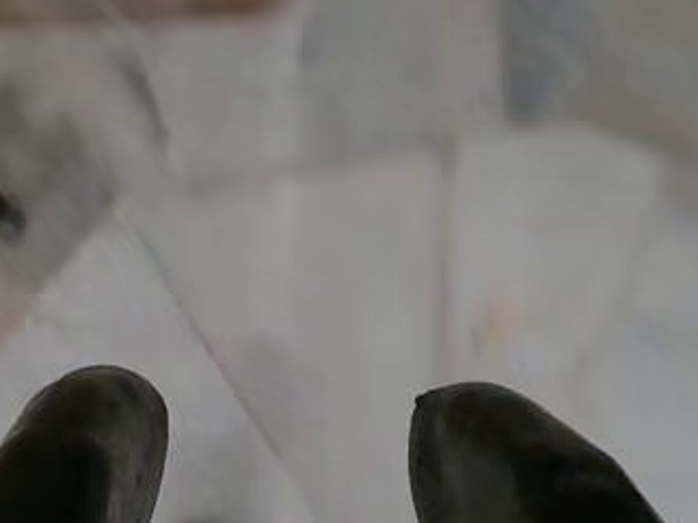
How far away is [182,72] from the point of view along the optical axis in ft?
2.126

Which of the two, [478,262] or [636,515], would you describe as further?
[478,262]

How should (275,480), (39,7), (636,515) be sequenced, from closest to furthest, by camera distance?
(636,515)
(39,7)
(275,480)

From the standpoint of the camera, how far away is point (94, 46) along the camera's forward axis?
643 mm

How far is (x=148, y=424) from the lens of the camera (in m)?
0.090

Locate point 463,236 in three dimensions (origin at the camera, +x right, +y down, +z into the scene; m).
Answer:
(0.081, -0.016, 0.657)

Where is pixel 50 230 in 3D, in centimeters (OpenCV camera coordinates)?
(-22.1, -2.4, 62.9)

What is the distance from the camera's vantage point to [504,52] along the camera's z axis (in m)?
0.670

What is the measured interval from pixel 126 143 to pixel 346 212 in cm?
17.0

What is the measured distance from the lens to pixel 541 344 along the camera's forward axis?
0.657 metres

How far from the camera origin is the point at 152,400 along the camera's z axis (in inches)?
3.69

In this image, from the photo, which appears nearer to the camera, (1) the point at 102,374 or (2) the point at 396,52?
(1) the point at 102,374

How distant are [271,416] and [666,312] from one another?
0.979ft

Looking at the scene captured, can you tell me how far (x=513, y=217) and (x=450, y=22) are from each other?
5.84 inches

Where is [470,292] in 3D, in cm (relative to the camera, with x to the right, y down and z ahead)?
(8.6, 2.5, 65.4)

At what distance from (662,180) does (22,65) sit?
1.562ft

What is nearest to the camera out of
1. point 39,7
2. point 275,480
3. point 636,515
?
point 636,515

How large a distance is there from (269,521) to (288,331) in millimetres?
141

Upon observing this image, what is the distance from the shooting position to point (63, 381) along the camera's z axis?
0.287ft

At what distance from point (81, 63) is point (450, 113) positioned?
274 millimetres

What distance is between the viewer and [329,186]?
2.137 ft

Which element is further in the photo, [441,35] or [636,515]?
[441,35]

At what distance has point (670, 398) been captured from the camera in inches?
26.19
